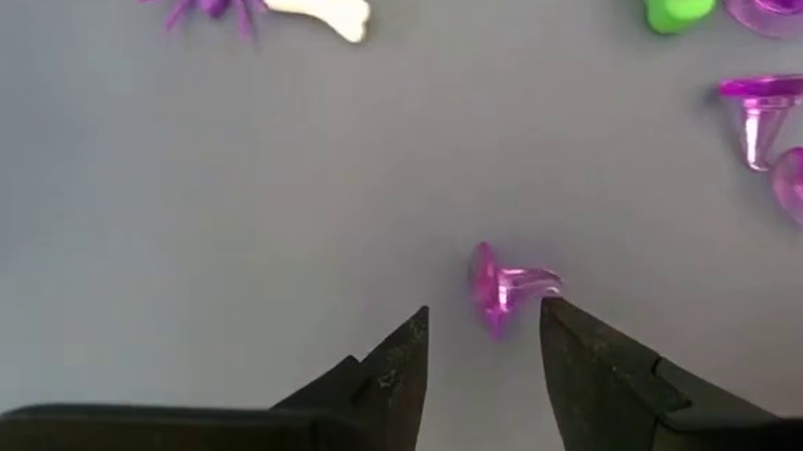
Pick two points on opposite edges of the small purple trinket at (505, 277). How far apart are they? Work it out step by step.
True span ≈ 1.8 cm
Opposite edges: (481, 242), (523, 301)
Span in the image = √((523 − 481)² + (301 − 242)²) = 72 px
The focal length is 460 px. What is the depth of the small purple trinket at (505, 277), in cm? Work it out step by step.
Distance = focal length × true span / span in the image = 460 × 1.8 / 72 = 11.5 cm
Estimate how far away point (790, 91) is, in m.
0.103
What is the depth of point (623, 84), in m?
0.110
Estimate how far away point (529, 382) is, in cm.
11.7
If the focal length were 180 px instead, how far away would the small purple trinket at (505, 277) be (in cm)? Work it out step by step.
Distance = focal length × true span / span in the image = 180 × 1.8 / 72 = 4.5 cm
